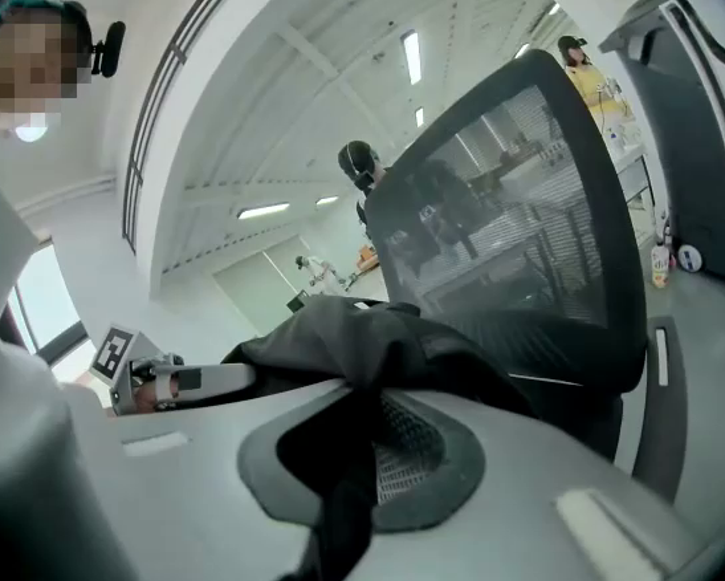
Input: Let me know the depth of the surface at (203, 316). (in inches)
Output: 125.8
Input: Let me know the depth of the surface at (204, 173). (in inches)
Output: 68.4
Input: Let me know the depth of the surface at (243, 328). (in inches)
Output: 148.2
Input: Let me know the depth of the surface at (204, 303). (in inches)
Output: 130.0
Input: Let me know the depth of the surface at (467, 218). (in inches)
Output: 11.1
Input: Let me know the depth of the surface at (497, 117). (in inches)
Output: 7.1
